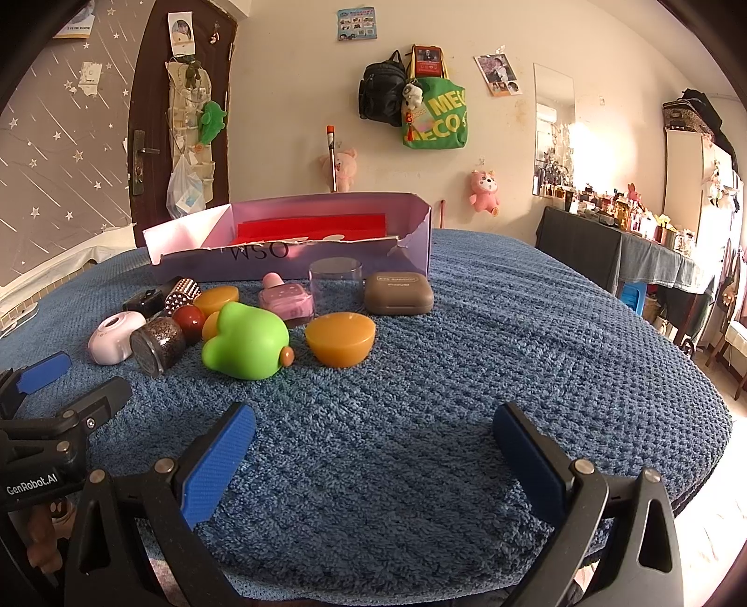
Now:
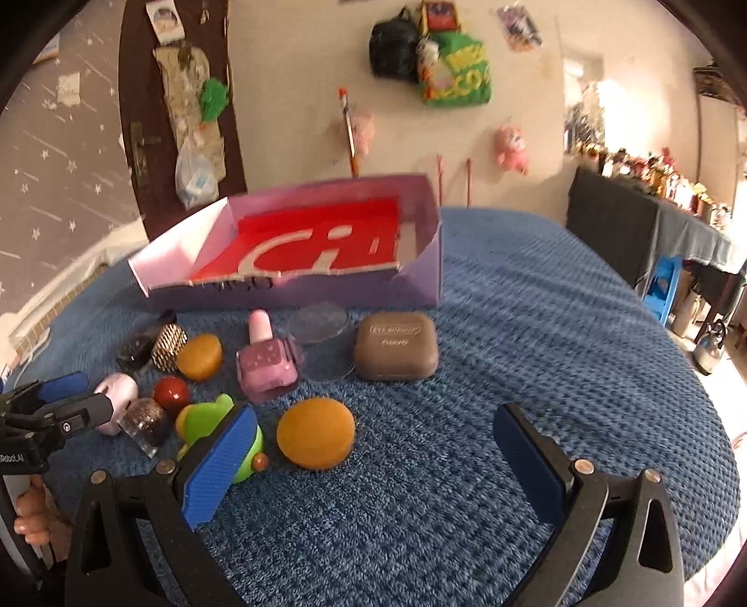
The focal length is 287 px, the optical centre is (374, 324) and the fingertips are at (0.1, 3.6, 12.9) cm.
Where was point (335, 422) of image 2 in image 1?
[358, 322]
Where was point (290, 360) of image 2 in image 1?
[310, 294]
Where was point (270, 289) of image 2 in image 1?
[284, 257]
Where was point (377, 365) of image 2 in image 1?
[386, 299]
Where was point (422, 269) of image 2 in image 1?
[415, 243]
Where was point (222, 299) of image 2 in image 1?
[232, 271]
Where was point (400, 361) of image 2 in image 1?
[404, 297]
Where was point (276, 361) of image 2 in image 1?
[298, 293]
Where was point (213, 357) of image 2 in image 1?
[232, 298]
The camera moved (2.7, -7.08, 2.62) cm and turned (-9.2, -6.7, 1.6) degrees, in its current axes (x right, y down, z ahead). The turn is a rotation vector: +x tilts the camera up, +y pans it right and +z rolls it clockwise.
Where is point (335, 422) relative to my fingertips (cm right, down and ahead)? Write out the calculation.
In image 1: (358, 322)
Lens distortion: small
With the camera's turn undone = (358, 322) rotated by (9.2, 6.7, -1.6) degrees = (391, 275)
Shift in y = 275 − 422 = -147 px
Pixels from centre = 275 − 324 = -49 px
Depth = (focal length × move down − pixels from centre × move ahead) / shift = (287 × (-7.08) − (-49) × 2.62) / (-147) = (-2031.96 − (-128.38)) / (-147) = -1903.58 / (-147) = 12.9 cm
Right of the camera ≈ -1.8 cm
Down from the camera ≈ 4.6 cm
Offset = (right, down, depth) − fingertips = (-1.8, 4.6, 12.9) − (0.1, 3.6, 12.9) = (-1.9, 1.0, 0.0) cm
Would the fingertips close on that exact spot? yes
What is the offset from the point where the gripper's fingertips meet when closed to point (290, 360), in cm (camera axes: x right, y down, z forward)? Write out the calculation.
In image 1: (310, 294)
Lens distortion: small
With the camera's turn undone = (310, 294) rotated by (9.2, 6.7, -1.6) degrees = (342, 249)
Shift in y = 249 − 360 = -111 px
Pixels from centre = 249 − 324 = -75 px
Depth = (focal length × move down − pixels from centre × move ahead) / shift = (287 × (-7.08) − (-75) × 2.62) / (-111) = (-2031.96 − (-196.5)) / (-111) = -1835.46 / (-111) = 16.5 cm
Right of the camera ≈ -5.0 cm
Down from the camera ≈ 2.1 cm
Offset = (right, down, depth) − fingertips = (-5.0, 2.1, 16.5) − (0.1, 3.6, 12.9) = (-5.1, -1.5, 3.6) cm
Would the fingertips close on that exact spot? no
